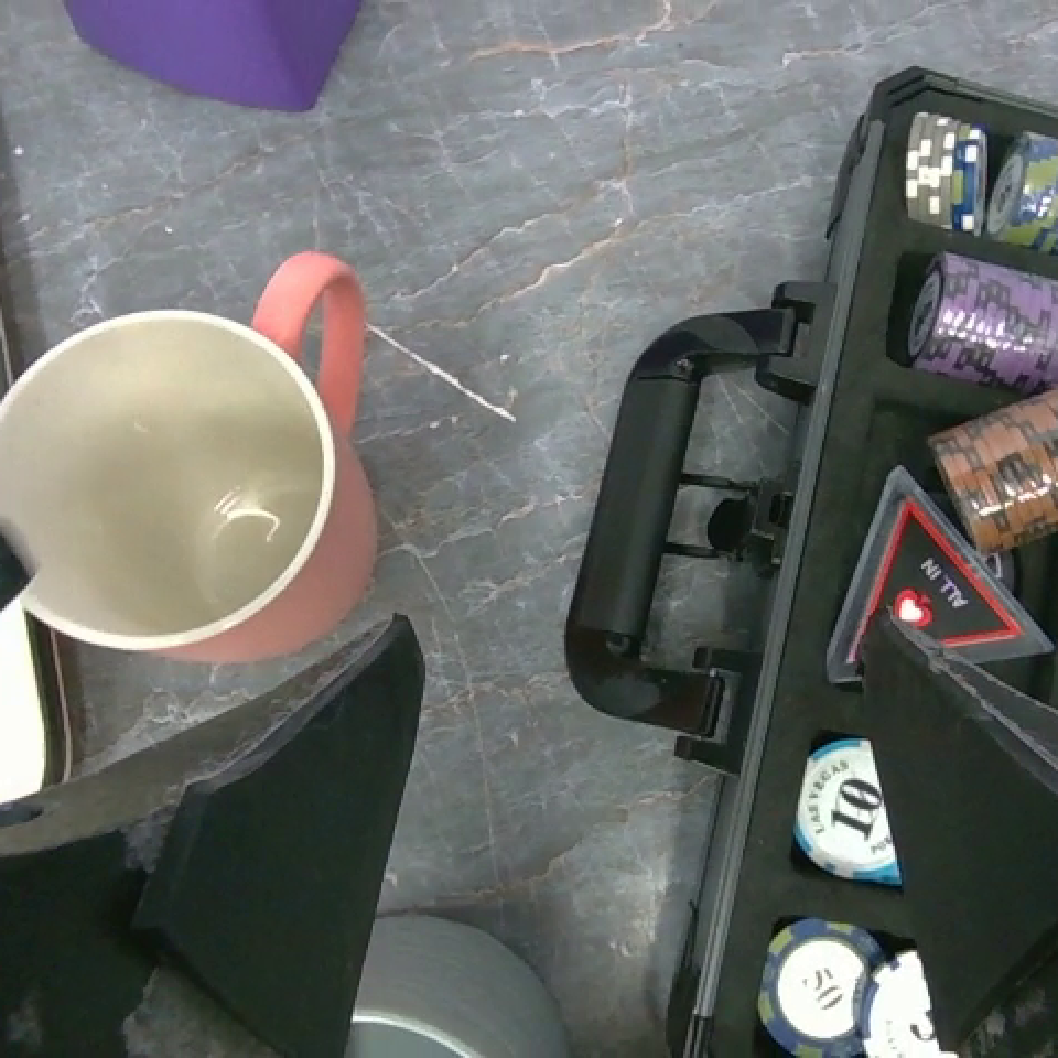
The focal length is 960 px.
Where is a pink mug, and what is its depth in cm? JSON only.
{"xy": [177, 497], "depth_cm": 29.6}
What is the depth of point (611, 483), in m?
0.32
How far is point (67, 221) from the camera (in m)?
0.34
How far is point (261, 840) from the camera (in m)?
0.09
